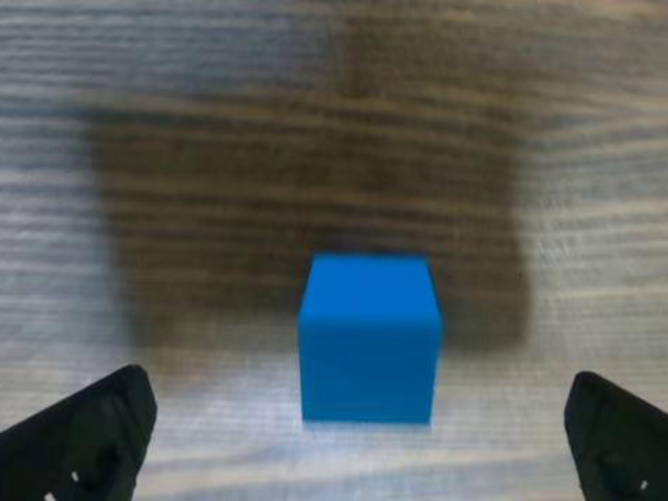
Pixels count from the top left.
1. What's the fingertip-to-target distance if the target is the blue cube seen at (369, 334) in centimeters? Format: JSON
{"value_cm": 2.2}
